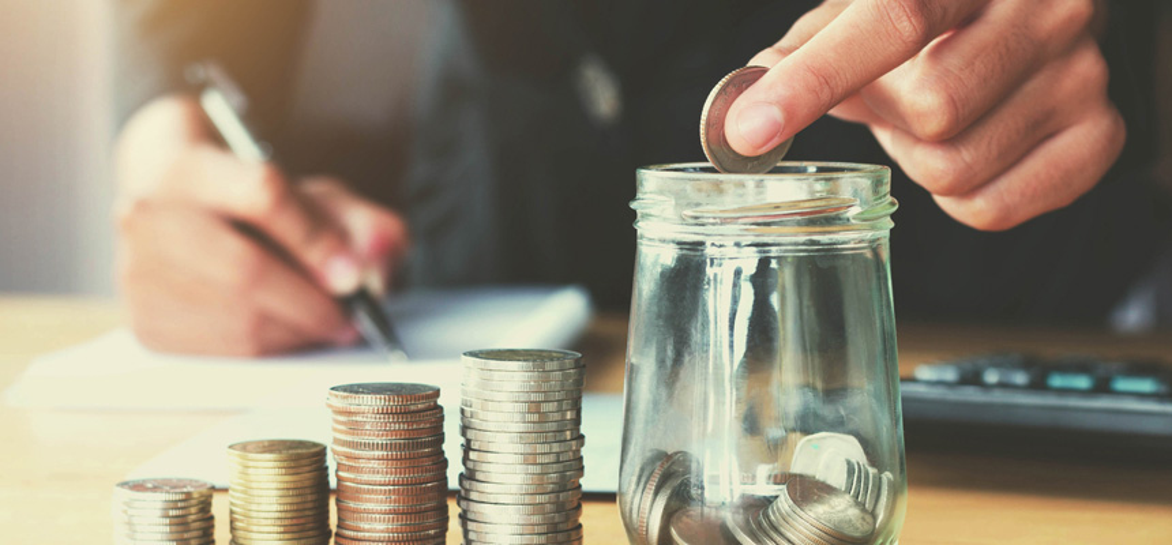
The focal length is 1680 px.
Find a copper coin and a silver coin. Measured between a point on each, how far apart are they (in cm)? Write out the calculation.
Copper coin: at (383, 393), depth: about 35.3 cm
Silver coin: at (526, 477), depth: about 34.5 cm
Gap across the image: about 3.5 cm
Depth gap = 35.3 - 34.5 = 0.8 cm
Straight-line distance = sqrt(gap across the image^2 + depth gap^2) = sqrt(3.5^2 + 0.8^2) = 3.6 cm
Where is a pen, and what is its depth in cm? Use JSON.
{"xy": [258, 151], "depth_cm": 64.0}
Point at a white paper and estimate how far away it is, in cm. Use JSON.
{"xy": [273, 376], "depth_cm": 53.7}
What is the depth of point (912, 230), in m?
0.88
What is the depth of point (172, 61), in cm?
76.9
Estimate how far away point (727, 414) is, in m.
0.35
